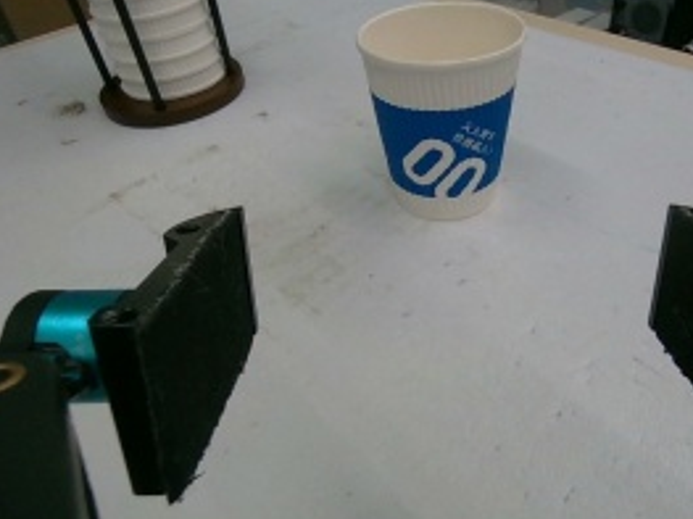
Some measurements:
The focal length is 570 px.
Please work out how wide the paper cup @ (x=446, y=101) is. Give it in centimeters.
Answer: Somewhere near 6.4 centimeters.
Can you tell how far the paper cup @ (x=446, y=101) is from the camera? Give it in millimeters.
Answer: That's 254 millimeters.
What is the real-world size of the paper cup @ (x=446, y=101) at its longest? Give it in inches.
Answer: I'd put the paper cup @ (x=446, y=101) at 4.3 inches.
